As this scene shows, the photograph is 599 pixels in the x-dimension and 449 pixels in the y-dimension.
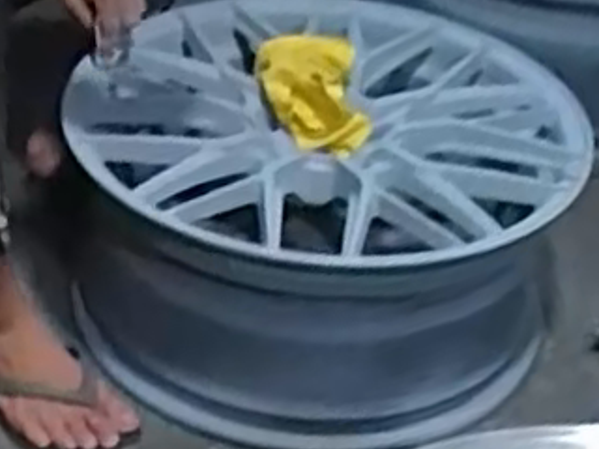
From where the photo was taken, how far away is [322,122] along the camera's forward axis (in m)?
1.251

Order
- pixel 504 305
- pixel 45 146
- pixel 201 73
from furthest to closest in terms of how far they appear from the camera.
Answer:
pixel 45 146 → pixel 201 73 → pixel 504 305

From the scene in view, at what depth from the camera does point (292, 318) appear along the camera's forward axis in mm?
1088

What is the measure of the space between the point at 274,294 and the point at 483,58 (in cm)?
48.1

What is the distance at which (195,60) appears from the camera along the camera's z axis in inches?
53.35

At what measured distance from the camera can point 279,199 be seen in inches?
45.65

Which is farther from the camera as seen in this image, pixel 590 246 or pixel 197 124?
pixel 590 246

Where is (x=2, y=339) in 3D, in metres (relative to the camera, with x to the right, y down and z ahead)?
(-0.304, 0.118, 1.163)

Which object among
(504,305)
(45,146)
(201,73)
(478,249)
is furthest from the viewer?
(45,146)

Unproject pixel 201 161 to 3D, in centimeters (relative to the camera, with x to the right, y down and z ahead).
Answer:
(-9.9, -6.3, 116.1)

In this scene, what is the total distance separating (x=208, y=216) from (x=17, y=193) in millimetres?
488

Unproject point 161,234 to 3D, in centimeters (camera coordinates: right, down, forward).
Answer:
(-13.1, 1.0, 109.7)

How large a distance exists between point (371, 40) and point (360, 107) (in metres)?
0.147

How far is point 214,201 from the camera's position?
1.124 m

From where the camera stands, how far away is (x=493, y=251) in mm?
1070

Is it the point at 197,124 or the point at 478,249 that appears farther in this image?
the point at 197,124

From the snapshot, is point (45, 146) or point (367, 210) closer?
point (367, 210)

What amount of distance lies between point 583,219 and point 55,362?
766 mm

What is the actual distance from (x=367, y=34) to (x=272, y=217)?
0.363 meters

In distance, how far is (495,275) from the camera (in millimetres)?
1120

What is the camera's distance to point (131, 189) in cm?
110.4

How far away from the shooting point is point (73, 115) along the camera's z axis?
1249 mm

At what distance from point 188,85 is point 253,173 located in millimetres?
185
